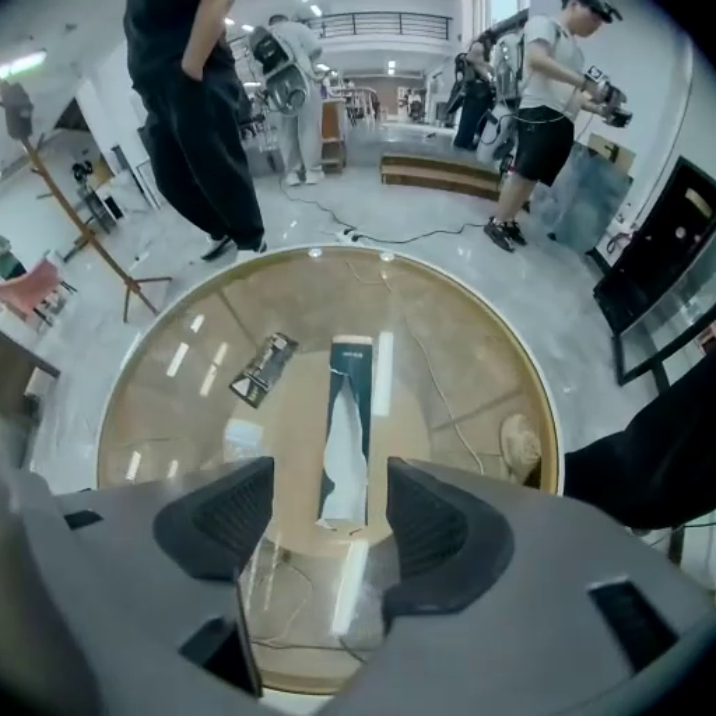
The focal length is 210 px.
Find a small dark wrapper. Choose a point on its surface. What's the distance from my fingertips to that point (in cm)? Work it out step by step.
Where the fingertips would meet: pixel (320, 449), depth ≈ 10.7 cm
Small dark wrapper: pixel (260, 367), depth ≈ 23.3 cm
Ahead = object depth − fingertip depth = 23.3 − 10.7 = 12.6 cm
Right of the fingertips ≈ -7.7 cm
Down from the fingertips ≈ -3.4 cm
Total distance = √(ahead² + right² + down²) = √(12.6² + (-7.7)² + (-3.4)²) = 15.2 cm
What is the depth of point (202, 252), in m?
1.17
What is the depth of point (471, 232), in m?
1.13
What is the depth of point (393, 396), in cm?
46.1
